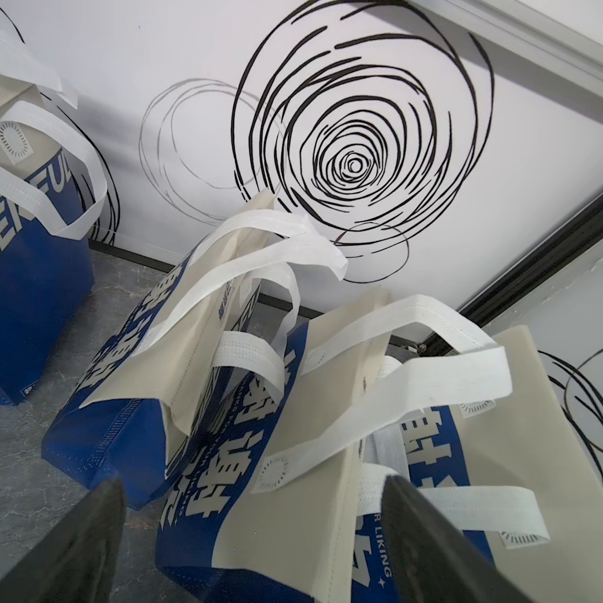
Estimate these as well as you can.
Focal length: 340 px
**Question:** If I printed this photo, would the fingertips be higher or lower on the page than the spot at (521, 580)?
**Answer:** In the photo, the fingertips appear higher than the spot at (521, 580).

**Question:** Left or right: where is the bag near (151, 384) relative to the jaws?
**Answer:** For alignment with the bag near (151, 384), the direction of travel is left.

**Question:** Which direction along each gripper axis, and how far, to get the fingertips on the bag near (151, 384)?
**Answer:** Using the gripper's own axes, the move from the fingertips to the bag near (151, 384) is 5.2 cm left, 2.1 cm down and 6.9 cm forward.

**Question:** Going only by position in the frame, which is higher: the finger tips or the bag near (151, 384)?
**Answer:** The bag near (151, 384) is higher in the frame.

